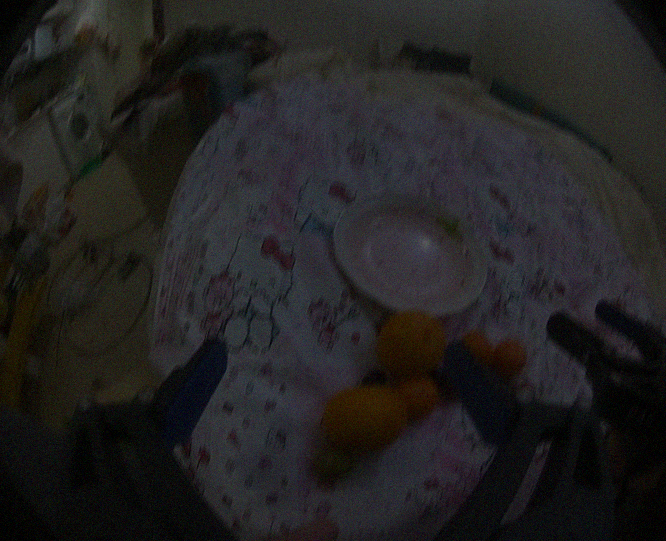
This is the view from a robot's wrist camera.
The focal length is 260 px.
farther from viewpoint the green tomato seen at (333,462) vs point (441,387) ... Point (441,387)
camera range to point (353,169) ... 0.426 m
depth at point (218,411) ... 0.169 m
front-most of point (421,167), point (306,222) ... Point (306,222)
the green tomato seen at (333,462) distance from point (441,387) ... 0.124 m
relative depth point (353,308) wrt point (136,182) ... -0.411 m
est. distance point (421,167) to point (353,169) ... 0.140 m
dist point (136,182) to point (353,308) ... 0.889 m
